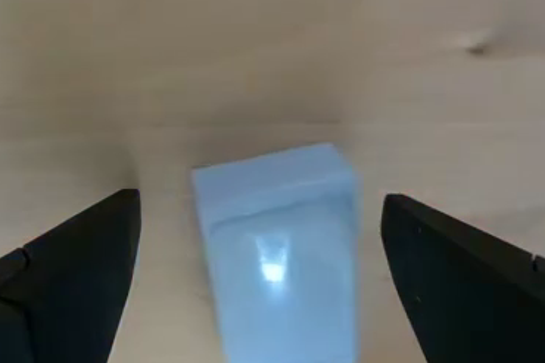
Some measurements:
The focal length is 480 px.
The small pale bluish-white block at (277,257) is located 1.1 centimetres from the end effector's fingertips.
